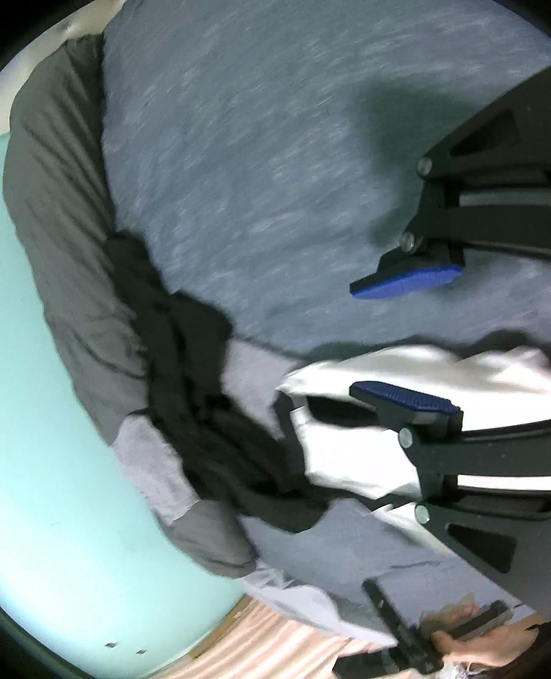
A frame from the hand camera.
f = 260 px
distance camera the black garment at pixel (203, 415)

Around 322 millimetres.

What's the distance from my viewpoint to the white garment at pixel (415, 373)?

About 165 millimetres.

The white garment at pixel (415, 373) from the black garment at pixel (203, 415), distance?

Around 267 millimetres, point to point.

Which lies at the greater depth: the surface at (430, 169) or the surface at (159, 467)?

That's the surface at (159, 467).

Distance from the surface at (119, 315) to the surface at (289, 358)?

About 339 millimetres, straight-line.

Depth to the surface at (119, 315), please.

Looks like 392 millimetres.

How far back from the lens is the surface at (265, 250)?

Somewhere near 225 millimetres.

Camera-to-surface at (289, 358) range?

It's about 261 millimetres away.

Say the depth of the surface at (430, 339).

Roughly 173 millimetres.

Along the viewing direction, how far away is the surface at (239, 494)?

Around 330 millimetres.

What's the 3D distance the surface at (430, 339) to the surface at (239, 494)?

The distance is about 329 millimetres.

